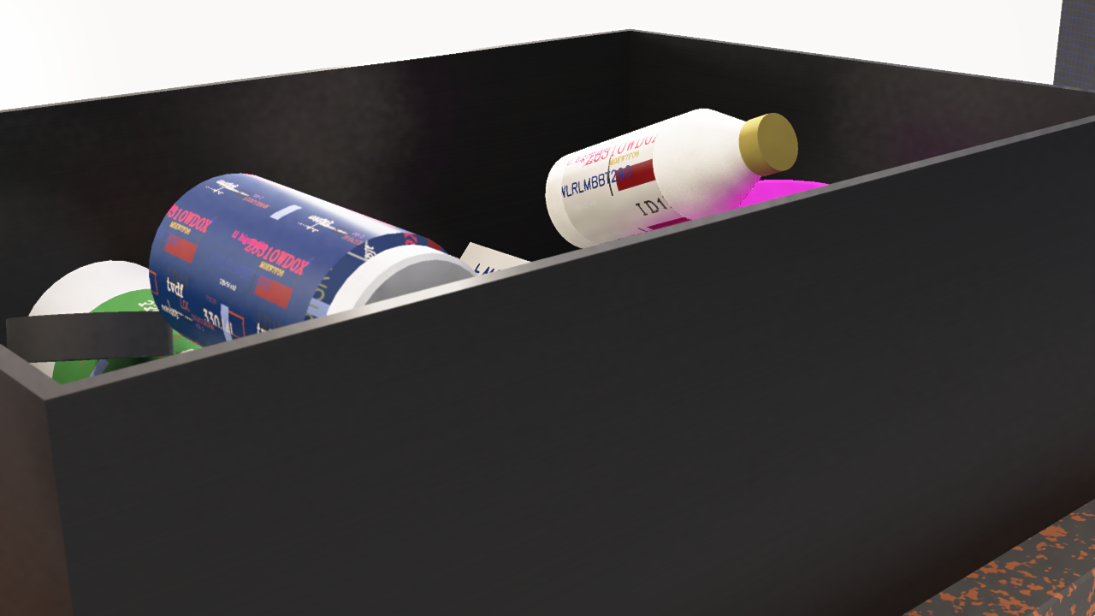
1. Is it the case that the point at column 802, row 470 lies farther from the camera than the bottle seen at column 665, row 174? (yes/no)
No
2. Range to the point at column 670, row 111? Use a full sentence.
The camera sees the point at column 670, row 111 at a depth of 38.6 inches.
3. Please tell me the depth of the point at column 774, row 149 as seen from the camera. Use a full sentence.
The camera depth at the point at column 774, row 149 is 27.5 inches.
4. Estimate depth: the point at column 340, row 514. Use a full sentence.
From where the picture was taken, the point at column 340, row 514 is about 16.4 inches away.
5. Range to the point at column 771, row 184? Use a full sentence.
Seen from the camera, the point at column 771, row 184 lies at a depth of 33.4 inches.
6. I'd like the distance from the camera to the point at column 71, row 609. Use a full sentence.
The point at column 71, row 609 is at a depth of 14.3 inches.
7. I need to know: is the point at column 1082, row 369 over 10 inches from the camera? (yes/no)
Yes
8. Estimate the true distance between the point at column 771, row 184 and the point at column 802, row 470. Use a full sentence.
A straight line from the point at column 771, row 184 to the point at column 802, row 470 would be 12.2 inches long.
